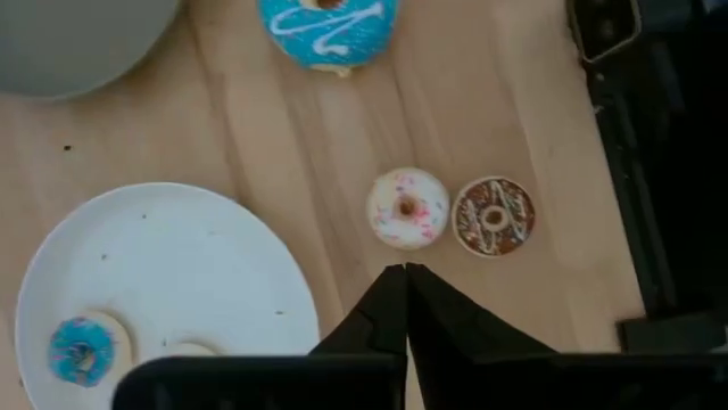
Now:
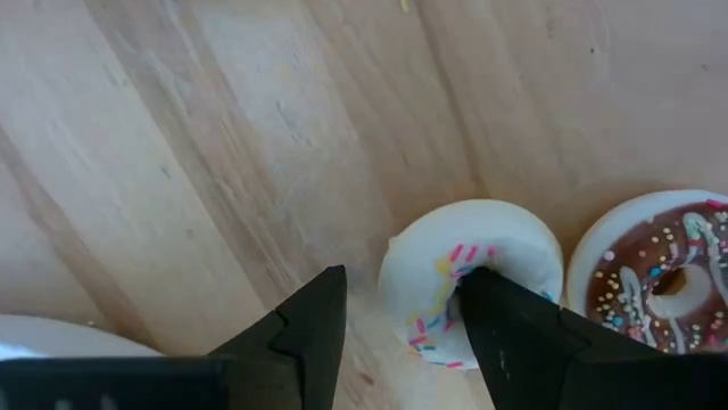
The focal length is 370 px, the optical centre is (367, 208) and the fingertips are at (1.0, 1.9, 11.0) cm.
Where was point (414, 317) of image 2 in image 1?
[376, 204]
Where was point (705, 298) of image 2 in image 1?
[506, 224]
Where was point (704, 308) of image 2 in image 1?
[505, 227]
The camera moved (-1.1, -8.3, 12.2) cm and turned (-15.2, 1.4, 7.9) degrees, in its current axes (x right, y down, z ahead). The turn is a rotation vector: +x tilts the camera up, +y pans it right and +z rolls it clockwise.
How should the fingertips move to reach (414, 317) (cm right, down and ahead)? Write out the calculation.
Match in image 1: (376, 204)
Lens distortion: small
With the camera's turn undone = (376, 204) rotated by (15.2, -1.4, -7.9) degrees = (359, 103)
Shift in y = 103 - 317 = -214 px
Pixels from centre = 103 - 208 = -105 px
Depth = (focal length * move down - pixels from centre * move ahead) / shift = (370 * (-8.3) - (-105) * 12.2) / (-214) = (-3071 - (-1281)) / (-214) = -1790 / (-214) = 8.4 cm
Right of the camera = (x - centre x) * depth / focal length = (414 - 367) * 8.4 / 370 = 1.1 cm
Down from the camera = (y - centre y) * depth / focal length = (317 - 208) * 8.4 / 370 = 2.5 cm
Offset = (right, down, depth) - fingertips = (1.1, 2.5, 8.4) - (1.0, 1.9, 11.0) = (0.1, 0.6, -2.6) cm
Is that point where the fingertips would close? maybe
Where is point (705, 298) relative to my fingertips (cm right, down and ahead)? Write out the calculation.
Match in image 1: (506, 224)
Lens distortion: small
With the camera's turn undone = (506, 224) rotated by (15.2, -1.4, -7.9) degrees = (494, 106)
Shift in x = 494 - 705 = -211 px
Pixels from centre = 494 - 367 = 127 px
Depth = (focal length * move right - pixels from centre * move ahead) / shift = (370 * (-1.1) - 127 * 12.2) / (-211) = (-407 - 1549.4) / (-211) = -1956.4 / (-211) = 9.3 cm
Right of the camera = (x - centre x) * depth / focal length = (705 - 367) * 9.3 / 370 = 8.5 cm
Down from the camera = (y - centre y) * depth / focal length = (298 - 208) * 9.3 / 370 = 2.3 cm
Offset = (right, down, depth) - fingertips = (8.5, 2.3, 9.3) - (1.0, 1.9, 11.0) = (7.5, 0.4, -1.7) cm
Is that point where the fingertips would close? no
